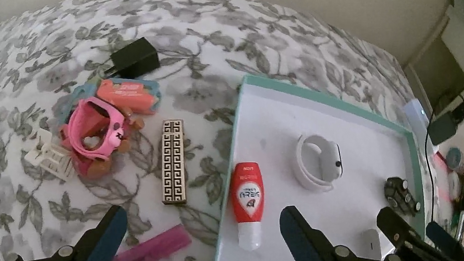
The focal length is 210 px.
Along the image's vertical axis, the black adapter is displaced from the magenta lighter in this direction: up.
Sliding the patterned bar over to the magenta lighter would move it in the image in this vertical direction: down.
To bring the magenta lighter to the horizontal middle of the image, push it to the right.
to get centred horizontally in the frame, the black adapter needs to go right.
